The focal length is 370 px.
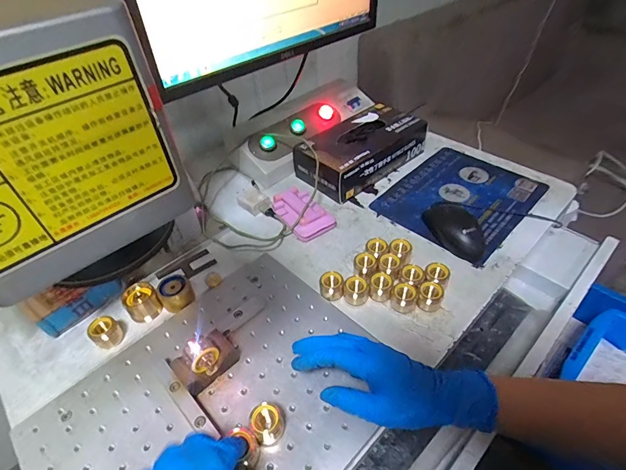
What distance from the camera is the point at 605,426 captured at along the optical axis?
32.4 cm

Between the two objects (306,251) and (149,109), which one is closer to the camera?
(149,109)

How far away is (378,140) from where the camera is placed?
63.5 centimetres

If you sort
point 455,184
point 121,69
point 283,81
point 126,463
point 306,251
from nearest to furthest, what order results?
1. point 121,69
2. point 126,463
3. point 306,251
4. point 455,184
5. point 283,81

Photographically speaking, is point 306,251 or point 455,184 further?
point 455,184

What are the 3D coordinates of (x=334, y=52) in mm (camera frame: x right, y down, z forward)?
(54, -461, 933)

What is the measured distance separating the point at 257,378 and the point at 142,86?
13.12 inches

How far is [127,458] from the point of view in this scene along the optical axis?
0.354 m

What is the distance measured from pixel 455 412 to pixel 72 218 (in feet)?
1.117

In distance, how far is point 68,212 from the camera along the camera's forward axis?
154mm

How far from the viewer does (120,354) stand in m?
0.433

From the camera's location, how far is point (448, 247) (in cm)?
52.9

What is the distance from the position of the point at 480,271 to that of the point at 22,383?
578mm

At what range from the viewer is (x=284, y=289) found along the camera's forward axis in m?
0.491

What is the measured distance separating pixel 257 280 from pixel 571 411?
367mm

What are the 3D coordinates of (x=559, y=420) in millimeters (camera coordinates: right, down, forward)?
(228, 172, 342)

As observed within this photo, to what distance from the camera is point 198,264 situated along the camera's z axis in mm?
535

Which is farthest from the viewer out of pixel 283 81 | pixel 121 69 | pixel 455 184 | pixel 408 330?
pixel 283 81

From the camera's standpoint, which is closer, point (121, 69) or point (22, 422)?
point (121, 69)

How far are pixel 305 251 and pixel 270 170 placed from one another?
0.187 meters

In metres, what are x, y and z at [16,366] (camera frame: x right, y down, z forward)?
(-0.352, 0.156, 0.438)

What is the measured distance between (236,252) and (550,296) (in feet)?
1.548

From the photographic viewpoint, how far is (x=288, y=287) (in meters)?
0.493
